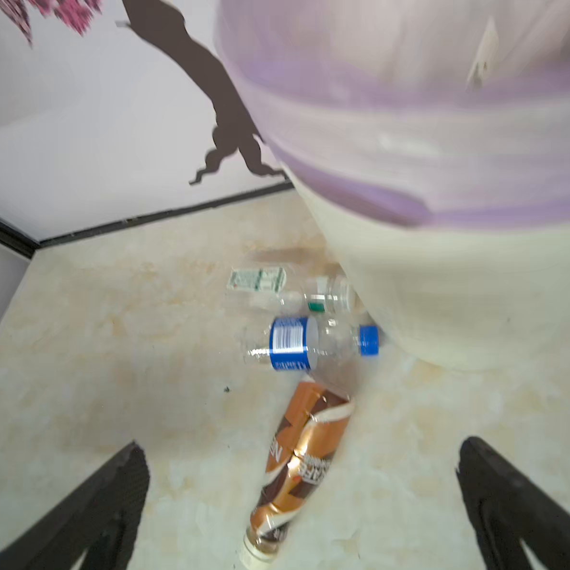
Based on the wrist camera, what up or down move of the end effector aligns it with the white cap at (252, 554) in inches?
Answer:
9.7 inches down
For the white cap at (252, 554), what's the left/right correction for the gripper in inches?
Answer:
1.6 inches to the left
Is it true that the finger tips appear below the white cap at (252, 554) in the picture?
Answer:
no
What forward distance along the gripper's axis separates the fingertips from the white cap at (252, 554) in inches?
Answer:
3.5 inches
